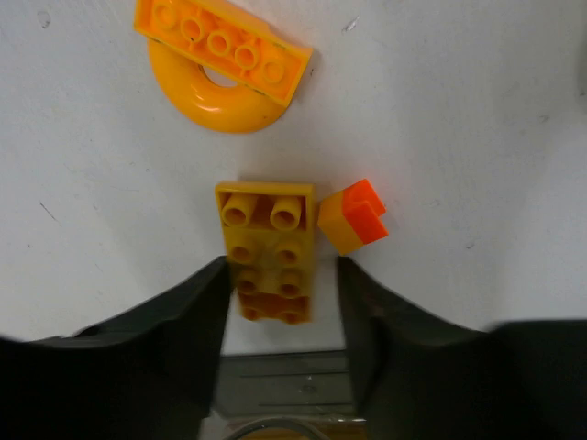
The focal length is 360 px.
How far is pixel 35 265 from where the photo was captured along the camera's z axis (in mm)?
184

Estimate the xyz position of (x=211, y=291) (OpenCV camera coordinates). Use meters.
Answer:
(-0.027, 0.021, 0.113)

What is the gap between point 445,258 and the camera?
142 mm

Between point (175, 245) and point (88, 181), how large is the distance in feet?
0.14

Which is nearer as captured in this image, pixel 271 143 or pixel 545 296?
pixel 271 143

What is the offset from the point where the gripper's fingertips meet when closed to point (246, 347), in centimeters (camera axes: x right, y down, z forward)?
(-2.2, 5.2, 5.0)

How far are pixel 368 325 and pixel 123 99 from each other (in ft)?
0.36

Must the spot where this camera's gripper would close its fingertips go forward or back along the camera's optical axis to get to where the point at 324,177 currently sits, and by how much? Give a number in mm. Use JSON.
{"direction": "back", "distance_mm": 21}

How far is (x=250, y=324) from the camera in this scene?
0.609ft

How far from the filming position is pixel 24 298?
0.667ft

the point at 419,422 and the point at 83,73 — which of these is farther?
the point at 83,73

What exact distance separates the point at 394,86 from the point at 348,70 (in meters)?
0.01

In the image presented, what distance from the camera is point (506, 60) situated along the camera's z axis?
99 millimetres

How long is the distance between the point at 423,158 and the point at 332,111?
3.4cm

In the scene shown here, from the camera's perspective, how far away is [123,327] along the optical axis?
0.253 ft

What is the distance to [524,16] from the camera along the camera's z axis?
0.303ft

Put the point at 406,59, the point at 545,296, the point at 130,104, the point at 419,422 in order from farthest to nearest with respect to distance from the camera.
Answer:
the point at 545,296, the point at 130,104, the point at 406,59, the point at 419,422

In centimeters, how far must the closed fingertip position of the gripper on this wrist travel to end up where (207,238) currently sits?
3.4

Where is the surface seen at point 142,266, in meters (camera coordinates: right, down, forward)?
(-0.074, 0.020, 0.172)

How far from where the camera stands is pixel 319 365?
0.646ft

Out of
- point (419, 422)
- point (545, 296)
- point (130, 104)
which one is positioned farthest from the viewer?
point (545, 296)

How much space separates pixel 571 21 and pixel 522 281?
9.4 cm

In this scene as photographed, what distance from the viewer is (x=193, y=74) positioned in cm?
11.1

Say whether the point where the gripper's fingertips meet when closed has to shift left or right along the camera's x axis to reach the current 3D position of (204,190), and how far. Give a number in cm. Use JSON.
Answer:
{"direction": "left", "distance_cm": 3.0}

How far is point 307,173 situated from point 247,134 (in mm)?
25

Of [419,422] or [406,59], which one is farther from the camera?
[406,59]

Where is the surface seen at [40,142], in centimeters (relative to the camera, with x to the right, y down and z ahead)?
(-9.9, -3.2, 13.8)
